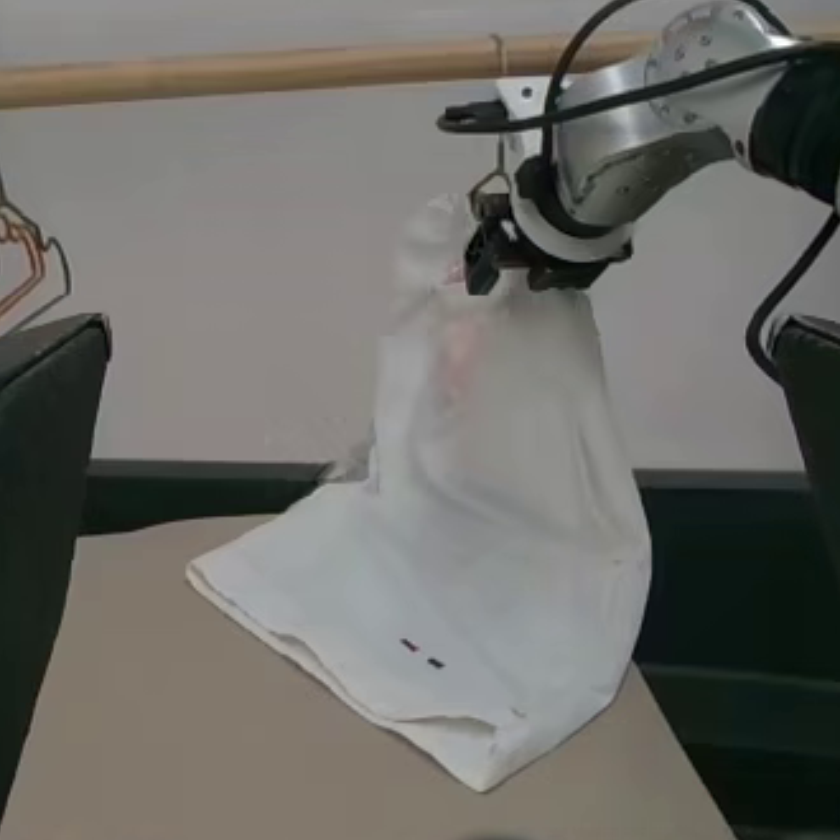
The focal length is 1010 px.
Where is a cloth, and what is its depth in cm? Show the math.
Pixel: (462, 589)
Edge pixels: (348, 707), (596, 331)
Size in the image = √((596 − 348)² + (707 − 331)²) = 450 px
True size ≈ 25.1 cm
Distance from the camera = focal length × true size ÷ size in the image = 1010 × 25.1 ÷ 450 = 56.3 cm
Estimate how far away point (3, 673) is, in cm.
7.4
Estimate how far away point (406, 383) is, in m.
0.653
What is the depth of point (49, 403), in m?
0.085
